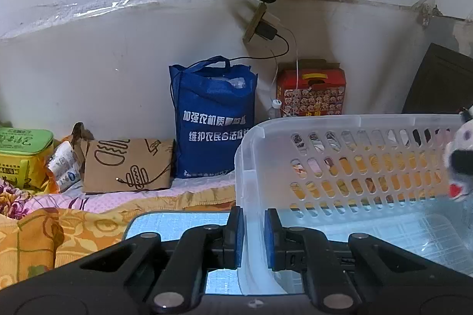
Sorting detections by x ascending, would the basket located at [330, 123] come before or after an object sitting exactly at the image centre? After.
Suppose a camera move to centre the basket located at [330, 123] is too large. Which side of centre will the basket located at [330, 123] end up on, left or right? Left.
